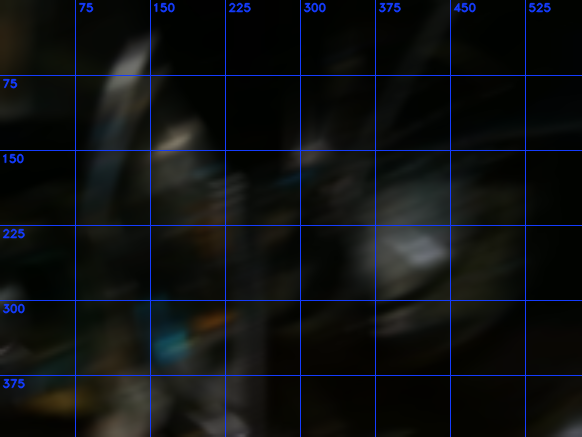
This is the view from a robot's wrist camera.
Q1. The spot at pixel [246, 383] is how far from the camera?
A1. The spot at pixel [246, 383] sits about 3.7 in away.

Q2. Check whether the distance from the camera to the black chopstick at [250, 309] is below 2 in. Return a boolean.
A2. false

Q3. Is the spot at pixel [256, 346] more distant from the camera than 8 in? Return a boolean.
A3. false

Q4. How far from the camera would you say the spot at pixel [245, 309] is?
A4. Approximately 3.6 in.

